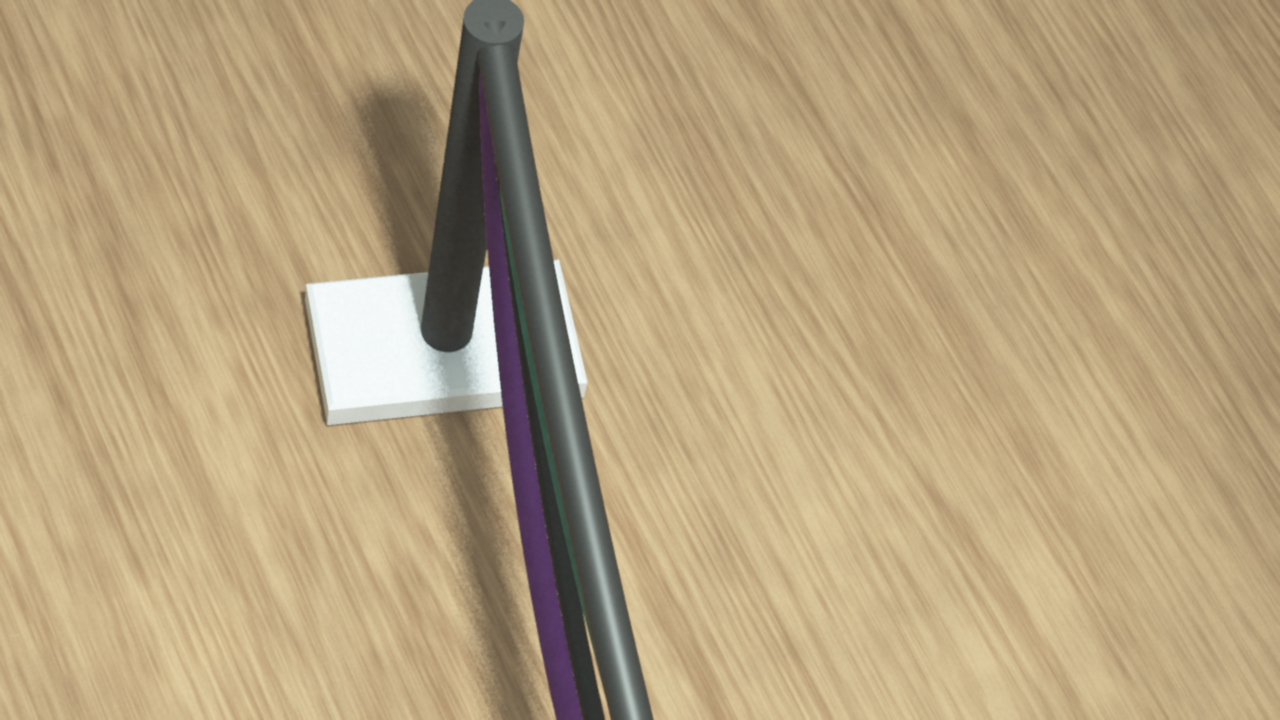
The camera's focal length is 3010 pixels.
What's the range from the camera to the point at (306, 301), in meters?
Roughly 1.156 m
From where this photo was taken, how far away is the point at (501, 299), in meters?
Roughly 1.015 m
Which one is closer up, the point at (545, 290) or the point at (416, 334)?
The point at (545, 290)
